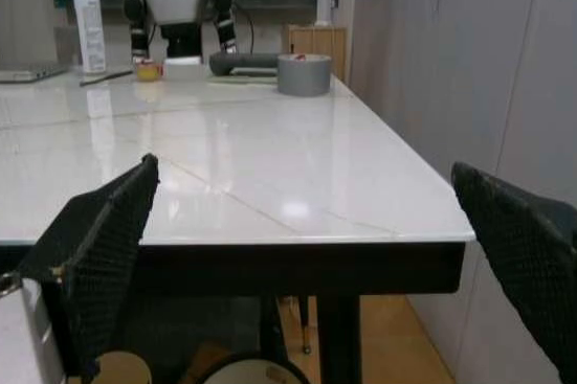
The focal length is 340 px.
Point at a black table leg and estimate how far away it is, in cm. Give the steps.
Pixel: (337, 312)
Opposite edges: (319, 344), (359, 343)
Size in the image = √((359 − 319)² + (344 − 343)²) = 40 px
Real size ≈ 4.2 cm
Depth = focal length × real size ÷ size in the image = 340 × 4.2 ÷ 40 = 35.7 cm
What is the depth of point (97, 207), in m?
0.091
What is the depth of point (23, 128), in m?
0.456
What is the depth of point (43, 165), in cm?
35.1
